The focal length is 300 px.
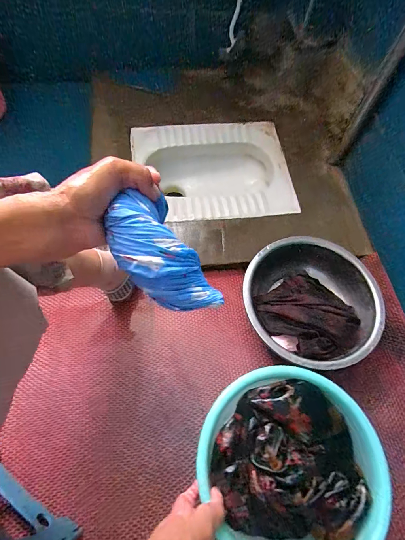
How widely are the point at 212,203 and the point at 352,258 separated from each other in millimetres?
398

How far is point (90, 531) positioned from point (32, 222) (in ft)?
2.02

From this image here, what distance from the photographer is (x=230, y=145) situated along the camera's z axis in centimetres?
93.7

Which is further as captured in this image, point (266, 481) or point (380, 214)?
point (380, 214)

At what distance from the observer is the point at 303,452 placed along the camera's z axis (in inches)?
20.60

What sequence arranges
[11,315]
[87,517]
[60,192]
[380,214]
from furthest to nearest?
[380,214] → [87,517] → [11,315] → [60,192]

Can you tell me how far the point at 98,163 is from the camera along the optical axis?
270mm

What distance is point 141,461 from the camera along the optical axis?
2.056ft

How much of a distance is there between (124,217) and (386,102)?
81.1cm

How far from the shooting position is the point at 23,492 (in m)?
0.56

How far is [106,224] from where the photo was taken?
28.1 centimetres

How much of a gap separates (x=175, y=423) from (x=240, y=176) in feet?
2.49

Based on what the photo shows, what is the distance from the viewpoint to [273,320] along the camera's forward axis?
2.268 feet

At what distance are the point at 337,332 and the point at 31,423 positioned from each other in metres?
0.69

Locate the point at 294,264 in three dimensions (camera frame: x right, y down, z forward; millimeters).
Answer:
(242, -14, 779)

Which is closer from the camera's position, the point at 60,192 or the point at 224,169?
the point at 60,192

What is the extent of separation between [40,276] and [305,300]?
1.766 feet

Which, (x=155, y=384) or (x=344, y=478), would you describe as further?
(x=155, y=384)

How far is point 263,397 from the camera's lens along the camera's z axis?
566 mm

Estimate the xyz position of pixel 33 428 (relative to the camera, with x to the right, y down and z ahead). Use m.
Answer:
(-0.360, 0.339, 0.635)

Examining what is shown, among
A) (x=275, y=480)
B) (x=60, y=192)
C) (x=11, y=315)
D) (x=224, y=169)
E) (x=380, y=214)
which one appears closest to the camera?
(x=60, y=192)

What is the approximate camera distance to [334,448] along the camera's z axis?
53.8 cm

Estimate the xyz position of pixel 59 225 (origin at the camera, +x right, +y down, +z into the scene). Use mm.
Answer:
(-126, -39, 262)
